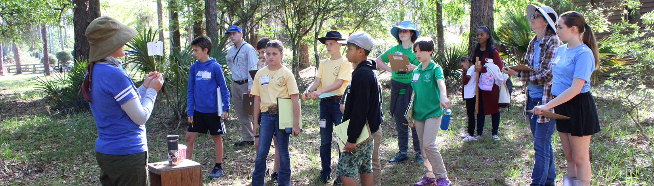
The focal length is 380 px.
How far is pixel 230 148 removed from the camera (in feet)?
18.6

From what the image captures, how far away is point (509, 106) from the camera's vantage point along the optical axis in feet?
24.1

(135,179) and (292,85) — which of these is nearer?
(135,179)

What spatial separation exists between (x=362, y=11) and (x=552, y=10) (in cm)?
853

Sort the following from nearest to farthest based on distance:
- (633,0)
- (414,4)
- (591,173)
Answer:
(591,173) < (633,0) < (414,4)

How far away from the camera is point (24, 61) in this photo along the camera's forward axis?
57594 millimetres

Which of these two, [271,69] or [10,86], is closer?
[271,69]

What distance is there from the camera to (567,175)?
3076 mm

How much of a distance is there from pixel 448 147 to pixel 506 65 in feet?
6.46

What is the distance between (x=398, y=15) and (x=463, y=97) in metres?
9.80

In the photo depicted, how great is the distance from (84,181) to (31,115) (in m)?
4.97

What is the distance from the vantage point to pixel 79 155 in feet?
17.4

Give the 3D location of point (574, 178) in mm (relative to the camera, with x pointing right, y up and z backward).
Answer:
(1948, -674, -2994)

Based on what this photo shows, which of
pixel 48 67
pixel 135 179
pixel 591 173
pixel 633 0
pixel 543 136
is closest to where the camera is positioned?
pixel 135 179

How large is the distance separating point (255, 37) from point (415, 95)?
1350cm

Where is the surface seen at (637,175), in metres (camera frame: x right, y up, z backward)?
(3.07, -0.82, -3.78)

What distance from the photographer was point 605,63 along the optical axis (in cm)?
652

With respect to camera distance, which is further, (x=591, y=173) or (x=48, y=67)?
(x=48, y=67)

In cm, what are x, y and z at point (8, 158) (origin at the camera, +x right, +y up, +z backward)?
(-409, -84, -490)

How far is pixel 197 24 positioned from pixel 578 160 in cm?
1336

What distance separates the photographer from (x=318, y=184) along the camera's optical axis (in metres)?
4.10

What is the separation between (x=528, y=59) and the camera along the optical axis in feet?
11.7

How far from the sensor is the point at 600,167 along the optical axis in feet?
13.3
